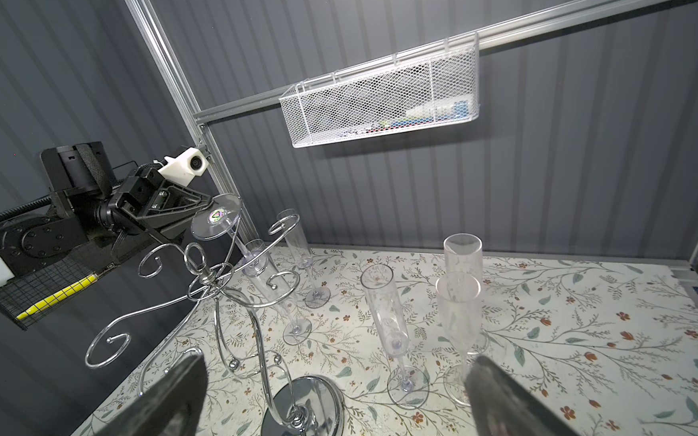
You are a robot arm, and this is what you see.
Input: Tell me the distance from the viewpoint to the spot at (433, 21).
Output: 51.4 cm
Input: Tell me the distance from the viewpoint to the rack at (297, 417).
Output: 44.8 cm
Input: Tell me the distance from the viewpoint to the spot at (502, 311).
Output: 55.2 cm
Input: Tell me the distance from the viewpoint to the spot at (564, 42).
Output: 46.6 cm
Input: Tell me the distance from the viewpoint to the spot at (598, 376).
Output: 42.4 cm
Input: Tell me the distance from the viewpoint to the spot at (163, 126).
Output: 78.3 cm
